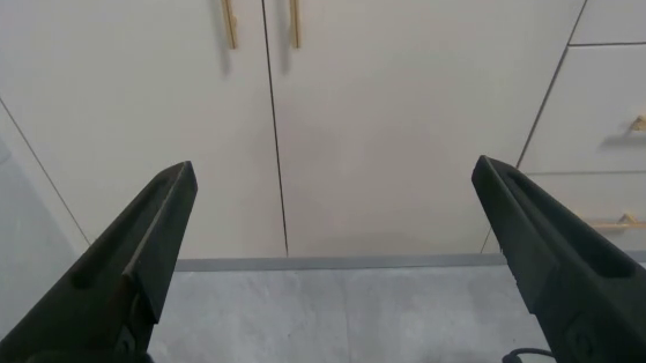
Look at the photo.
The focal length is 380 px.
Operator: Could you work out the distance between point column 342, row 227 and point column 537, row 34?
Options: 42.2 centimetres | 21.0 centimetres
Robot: 42.2 centimetres
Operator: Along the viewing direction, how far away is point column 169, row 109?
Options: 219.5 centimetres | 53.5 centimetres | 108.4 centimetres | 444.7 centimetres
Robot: 53.5 centimetres
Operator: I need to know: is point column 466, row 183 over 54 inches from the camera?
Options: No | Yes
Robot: No
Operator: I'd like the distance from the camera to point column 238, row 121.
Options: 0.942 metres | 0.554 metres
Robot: 0.554 metres
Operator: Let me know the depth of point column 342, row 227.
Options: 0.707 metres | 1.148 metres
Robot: 0.707 metres
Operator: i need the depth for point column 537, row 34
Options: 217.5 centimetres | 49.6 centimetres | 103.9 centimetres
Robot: 49.6 centimetres
